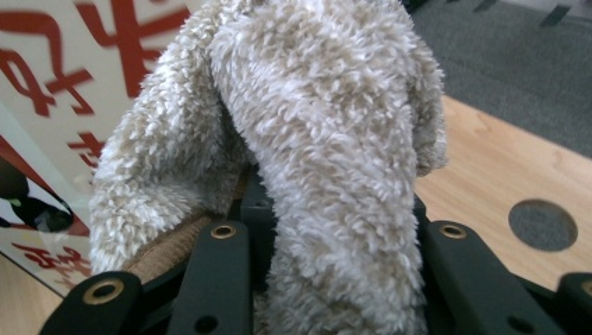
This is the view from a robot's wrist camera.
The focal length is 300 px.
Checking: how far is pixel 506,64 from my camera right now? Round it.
Roughly 112 cm.
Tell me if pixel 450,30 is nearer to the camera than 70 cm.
no
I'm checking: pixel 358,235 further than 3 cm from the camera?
yes
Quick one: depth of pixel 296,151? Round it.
Depth: 7 cm.
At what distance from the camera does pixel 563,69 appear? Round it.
Its depth is about 105 cm.
